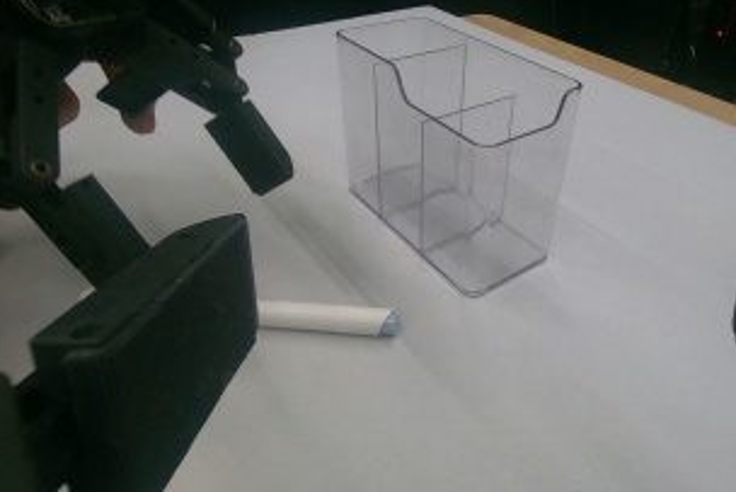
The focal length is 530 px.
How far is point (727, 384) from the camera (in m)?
0.230
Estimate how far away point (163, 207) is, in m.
0.317
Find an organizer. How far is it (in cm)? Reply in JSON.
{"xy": [437, 175], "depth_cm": 24.7}
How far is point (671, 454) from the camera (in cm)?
20.1
